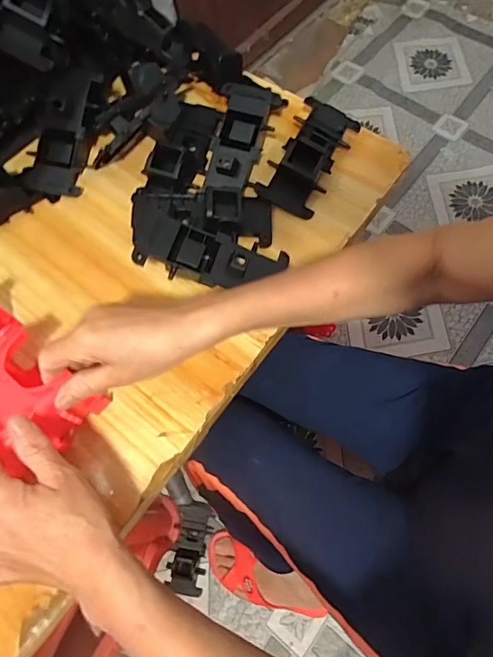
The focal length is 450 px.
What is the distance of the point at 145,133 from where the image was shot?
56.5 cm

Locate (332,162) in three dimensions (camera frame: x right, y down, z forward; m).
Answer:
(0.102, -0.194, 0.506)

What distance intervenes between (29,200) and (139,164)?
131 millimetres

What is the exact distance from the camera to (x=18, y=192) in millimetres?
521

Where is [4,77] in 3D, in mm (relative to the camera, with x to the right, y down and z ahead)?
(-297, -315, 575)

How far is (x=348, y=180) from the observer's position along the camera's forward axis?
512 millimetres

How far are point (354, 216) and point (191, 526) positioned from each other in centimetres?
66.6

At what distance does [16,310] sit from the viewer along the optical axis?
1.619ft

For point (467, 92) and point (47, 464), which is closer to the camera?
point (47, 464)

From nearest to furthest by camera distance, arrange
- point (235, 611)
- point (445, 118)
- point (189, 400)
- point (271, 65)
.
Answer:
point (189, 400) < point (235, 611) < point (445, 118) < point (271, 65)

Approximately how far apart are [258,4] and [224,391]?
1.431 m

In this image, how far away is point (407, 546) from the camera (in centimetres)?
43.9

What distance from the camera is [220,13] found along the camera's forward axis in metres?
1.337

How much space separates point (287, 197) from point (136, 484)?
330 millimetres

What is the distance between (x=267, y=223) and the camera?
1.602ft

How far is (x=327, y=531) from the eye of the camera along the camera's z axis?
46.1 centimetres

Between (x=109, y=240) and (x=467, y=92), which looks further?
(x=467, y=92)

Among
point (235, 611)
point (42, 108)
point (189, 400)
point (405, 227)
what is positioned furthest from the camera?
point (405, 227)

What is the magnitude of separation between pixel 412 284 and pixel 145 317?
0.214 m

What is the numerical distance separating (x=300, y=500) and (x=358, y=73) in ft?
4.299

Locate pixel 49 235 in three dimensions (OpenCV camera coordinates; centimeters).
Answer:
(-21.9, -10.8, 53.0)

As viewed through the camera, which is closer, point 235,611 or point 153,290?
point 153,290

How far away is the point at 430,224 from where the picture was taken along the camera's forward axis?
3.641 ft
